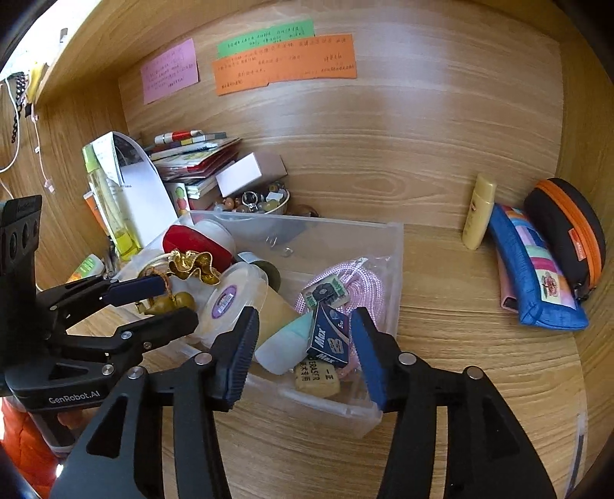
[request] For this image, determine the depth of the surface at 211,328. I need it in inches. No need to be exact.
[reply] 6
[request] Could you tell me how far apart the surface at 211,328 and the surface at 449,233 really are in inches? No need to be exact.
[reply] 13
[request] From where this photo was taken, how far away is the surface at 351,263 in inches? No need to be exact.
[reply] 9
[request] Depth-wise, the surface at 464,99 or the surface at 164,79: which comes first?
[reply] surface at 464,99
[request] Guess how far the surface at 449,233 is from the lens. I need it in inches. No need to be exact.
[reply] 12
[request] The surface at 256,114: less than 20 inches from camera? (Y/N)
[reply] Y.
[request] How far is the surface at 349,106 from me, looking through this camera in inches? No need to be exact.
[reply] 10
